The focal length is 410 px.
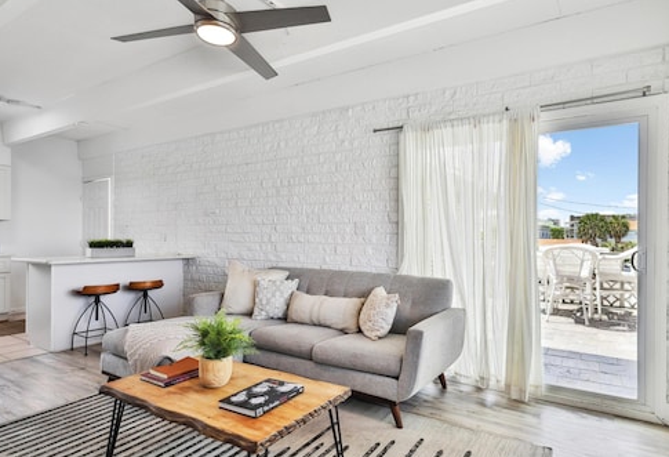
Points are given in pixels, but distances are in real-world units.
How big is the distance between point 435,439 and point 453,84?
2596mm

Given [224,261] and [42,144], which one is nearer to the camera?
[224,261]

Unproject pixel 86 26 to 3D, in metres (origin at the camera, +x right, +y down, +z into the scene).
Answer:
(-1.92, -1.57, 3.51)

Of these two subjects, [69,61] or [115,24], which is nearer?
[115,24]

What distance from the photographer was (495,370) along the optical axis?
2940mm

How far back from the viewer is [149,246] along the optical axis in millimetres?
5894

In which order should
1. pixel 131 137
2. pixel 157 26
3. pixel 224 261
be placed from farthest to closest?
pixel 131 137 → pixel 224 261 → pixel 157 26

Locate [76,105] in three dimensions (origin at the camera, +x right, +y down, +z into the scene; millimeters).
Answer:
(-2936, -1401, 5126)

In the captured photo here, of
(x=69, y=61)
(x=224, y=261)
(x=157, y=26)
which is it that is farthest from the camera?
(x=224, y=261)

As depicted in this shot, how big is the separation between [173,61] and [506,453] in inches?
162

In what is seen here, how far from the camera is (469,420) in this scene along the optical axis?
2519mm

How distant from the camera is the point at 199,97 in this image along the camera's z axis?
15.7 feet

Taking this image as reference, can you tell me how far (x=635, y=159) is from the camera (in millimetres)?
2559

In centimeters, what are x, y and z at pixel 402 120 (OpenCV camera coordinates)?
(60, -93, 357)

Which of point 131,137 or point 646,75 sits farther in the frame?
point 131,137

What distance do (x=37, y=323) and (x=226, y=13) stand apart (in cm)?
393

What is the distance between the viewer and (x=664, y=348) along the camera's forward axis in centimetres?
237

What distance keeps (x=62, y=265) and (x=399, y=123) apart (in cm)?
359

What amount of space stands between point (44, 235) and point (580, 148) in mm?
7452

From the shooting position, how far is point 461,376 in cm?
312

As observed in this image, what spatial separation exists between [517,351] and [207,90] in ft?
12.7

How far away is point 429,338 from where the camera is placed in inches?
98.5

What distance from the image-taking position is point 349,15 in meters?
2.78
